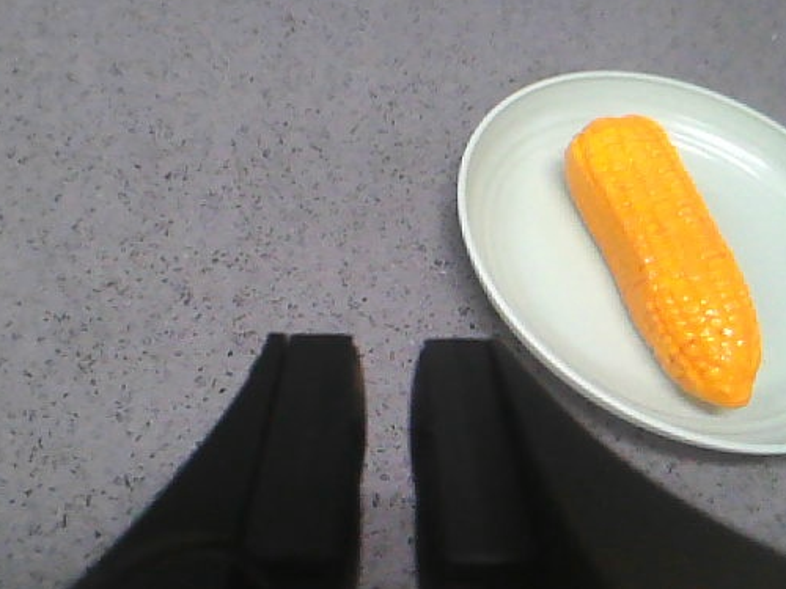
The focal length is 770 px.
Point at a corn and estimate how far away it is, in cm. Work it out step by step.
Location: (679, 278)
Opposite edges: (600, 119), (740, 406)
Apparent size = sqrt((740 - 600)^2 + (406 - 119)^2) = 319 px
Physical size ≈ 13.1 cm
Depth = focal length * physical size / apparent size = 770 * 13.1 / 319 = 31.6 cm
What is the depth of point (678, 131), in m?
0.391
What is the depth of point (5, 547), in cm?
23.6
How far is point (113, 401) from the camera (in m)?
0.270
